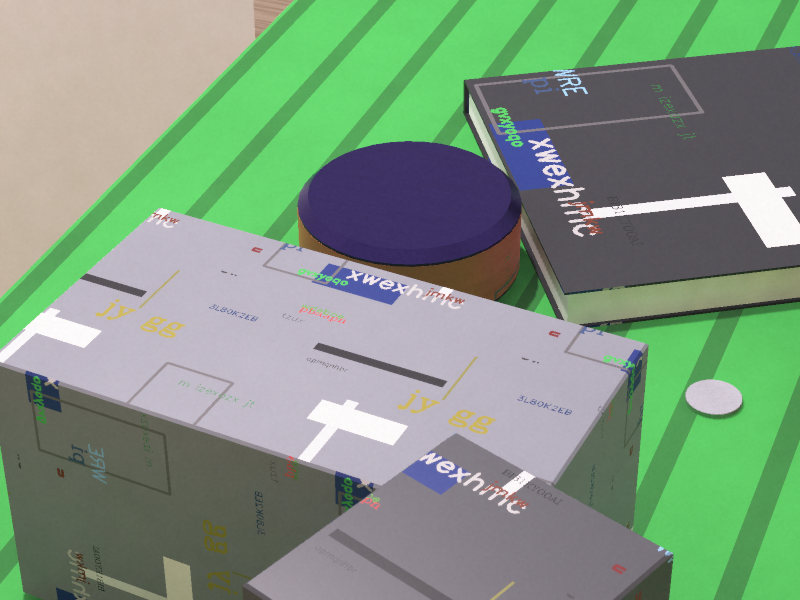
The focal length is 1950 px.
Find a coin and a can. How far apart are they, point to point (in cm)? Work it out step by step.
Coin: at (713, 398), depth ~ 68.7 cm
Can: at (417, 215), depth ~ 72.4 cm
Gap across the image ~ 12.3 cm
Depth gap = 72.4 - 68.7 = 3.7 cm
Total distance = sqrt(gap across the image**2 + depth gap**2) = sqrt(12.3**2 + 3.7**2) = 12.8 cm
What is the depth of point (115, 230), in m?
0.781
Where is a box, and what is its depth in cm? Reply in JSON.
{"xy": [276, 407], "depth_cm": 53.9}
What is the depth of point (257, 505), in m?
0.537
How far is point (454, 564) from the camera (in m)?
0.437
